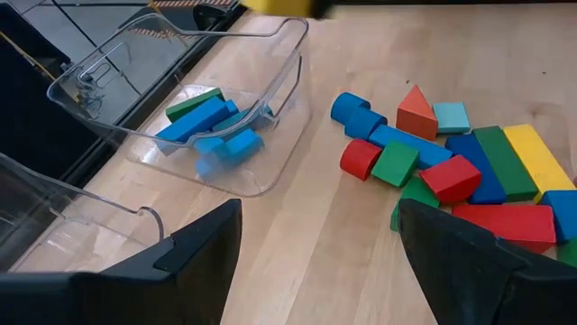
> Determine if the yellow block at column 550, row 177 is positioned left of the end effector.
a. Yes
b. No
b
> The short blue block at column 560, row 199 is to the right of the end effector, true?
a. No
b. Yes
b
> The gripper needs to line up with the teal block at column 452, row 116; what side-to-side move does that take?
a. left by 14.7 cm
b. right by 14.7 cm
b
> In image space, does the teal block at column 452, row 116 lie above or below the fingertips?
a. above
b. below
a
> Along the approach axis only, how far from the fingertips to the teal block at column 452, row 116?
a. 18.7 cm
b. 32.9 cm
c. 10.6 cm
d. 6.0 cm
a
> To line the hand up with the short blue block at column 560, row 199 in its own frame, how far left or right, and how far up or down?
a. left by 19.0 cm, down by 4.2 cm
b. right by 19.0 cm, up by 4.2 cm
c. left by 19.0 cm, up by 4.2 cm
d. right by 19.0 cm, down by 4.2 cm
d
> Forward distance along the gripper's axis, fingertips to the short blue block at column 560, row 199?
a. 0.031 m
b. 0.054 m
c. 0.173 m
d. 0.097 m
d
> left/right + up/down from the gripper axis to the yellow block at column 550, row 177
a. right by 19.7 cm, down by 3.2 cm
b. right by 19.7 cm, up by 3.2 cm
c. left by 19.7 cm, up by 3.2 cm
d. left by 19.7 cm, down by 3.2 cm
a
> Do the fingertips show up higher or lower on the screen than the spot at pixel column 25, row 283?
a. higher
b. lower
a
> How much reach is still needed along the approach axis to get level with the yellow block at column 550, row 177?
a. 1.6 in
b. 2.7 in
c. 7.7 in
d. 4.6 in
d
